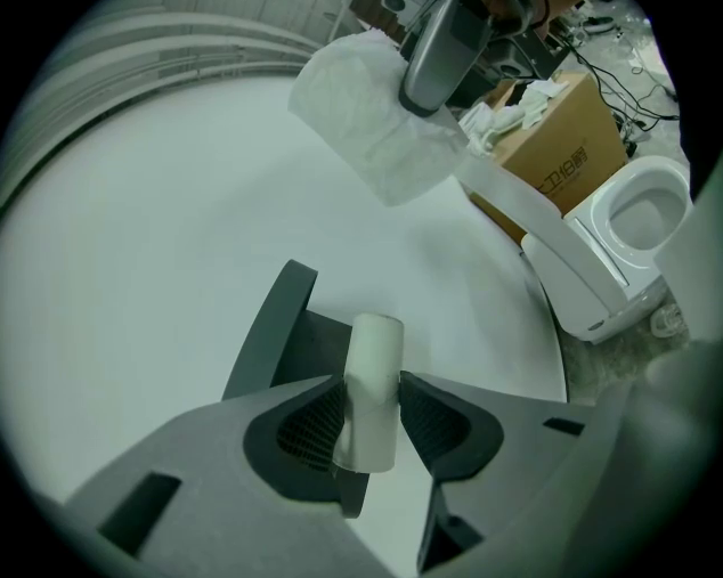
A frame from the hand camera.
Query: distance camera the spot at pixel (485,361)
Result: 28.4 cm
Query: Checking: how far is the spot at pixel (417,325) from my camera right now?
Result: 25.9 cm
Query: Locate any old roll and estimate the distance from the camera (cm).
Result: (373,379), 10.9 cm
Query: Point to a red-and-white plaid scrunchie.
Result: I'd need a view that shows the red-and-white plaid scrunchie, and this one doesn't.
